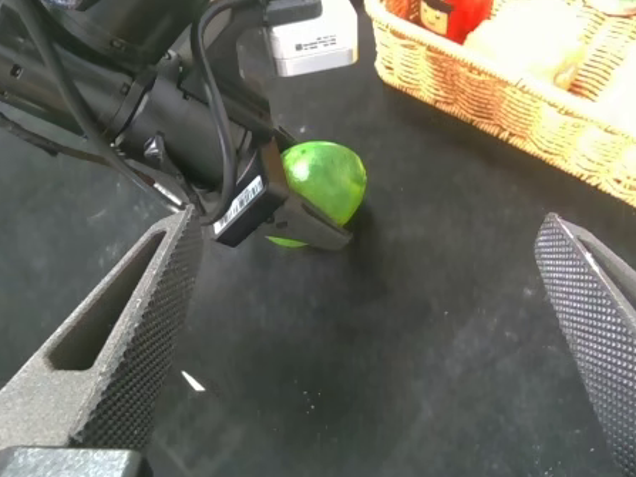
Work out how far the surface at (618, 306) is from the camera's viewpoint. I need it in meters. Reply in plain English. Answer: Along the camera's viewing axis, the surface at (618, 306) is 0.089 m out.
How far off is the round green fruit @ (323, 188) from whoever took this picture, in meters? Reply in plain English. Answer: The photo places the round green fruit @ (323, 188) at a depth of 0.290 m.
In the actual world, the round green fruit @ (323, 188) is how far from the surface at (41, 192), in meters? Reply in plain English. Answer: A straight line from the round green fruit @ (323, 188) to the surface at (41, 192) would be 0.284 m long.
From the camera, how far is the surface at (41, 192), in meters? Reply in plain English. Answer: Looking through the camera, the surface at (41, 192) is about 0.422 m away.
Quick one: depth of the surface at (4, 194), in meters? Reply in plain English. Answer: The camera is separated from the surface at (4, 194) by 0.431 m.
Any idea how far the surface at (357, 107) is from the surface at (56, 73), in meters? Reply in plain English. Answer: The surface at (56, 73) lies at a distance from the surface at (357, 107) of about 0.236 m.
